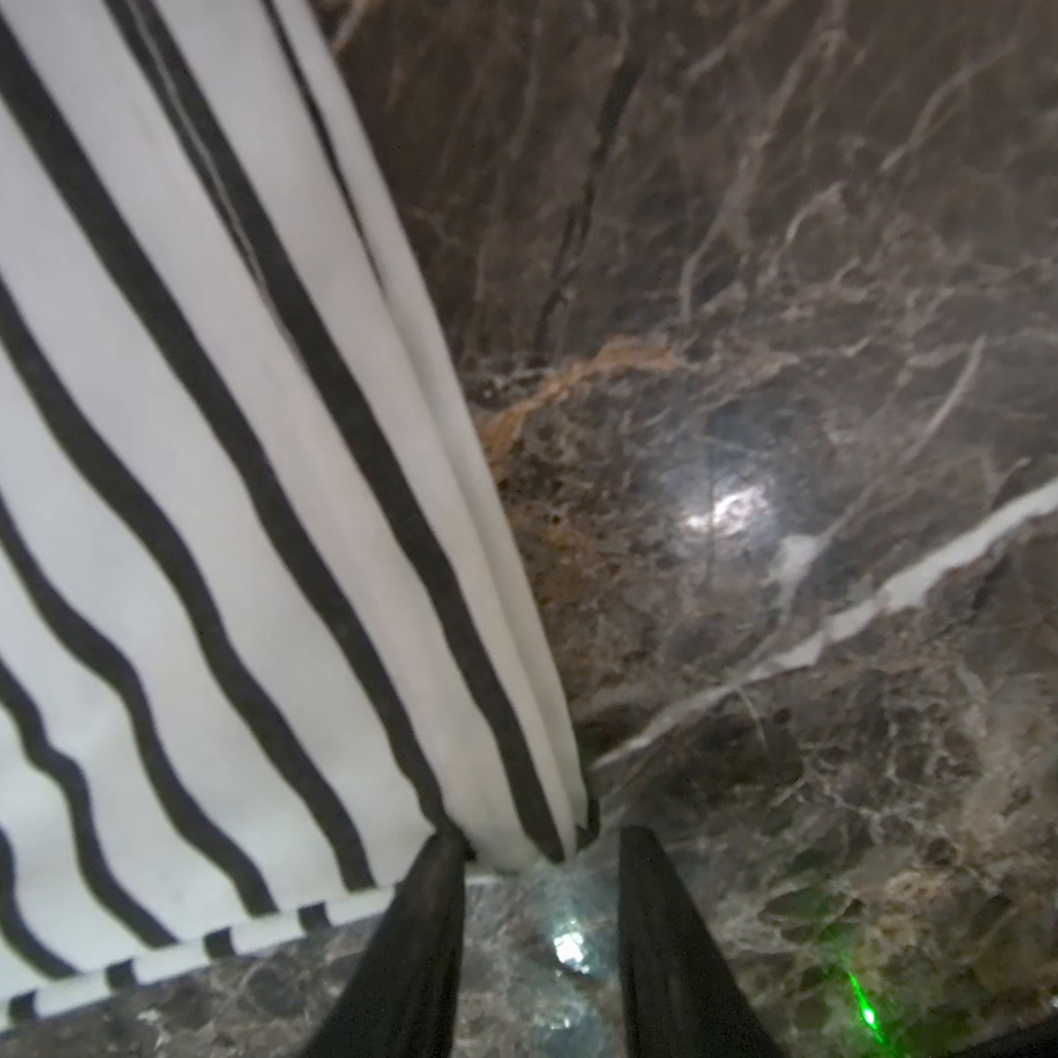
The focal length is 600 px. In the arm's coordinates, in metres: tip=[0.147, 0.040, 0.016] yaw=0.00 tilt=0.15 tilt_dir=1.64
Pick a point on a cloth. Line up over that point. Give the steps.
Cloth: pixel (521, 825)
Where the gripper would land: (536, 819)
Gap right in the picture ≈ -0.003 m
Gap up in the picture ≈ -0.001 m
Picture right, in the arm's axes = (cos(yaw), sin(yaw)) = (cos(0.00), sin(0.00)) = (1.000, 0.000)
Picture up, in the arm's axes = (-sin(yaw), cos(yaw)) = (0.000, 1.000)
Move = gap right · picture right + gap up · picture up = -0.003 · (1.000, 0.000) + (-0.001) · (0.000, 1.000) = (-0.003, -0.001) m
Target = tip + move = (0.147, 0.040) + (-0.003, -0.001) = (0.144, 0.039) m
Length of the move = √((-0.003)² + (-0.001)²) = 0.003 m
Already lined up (within 0.02 m)? 0.003 < 0.02, so yes
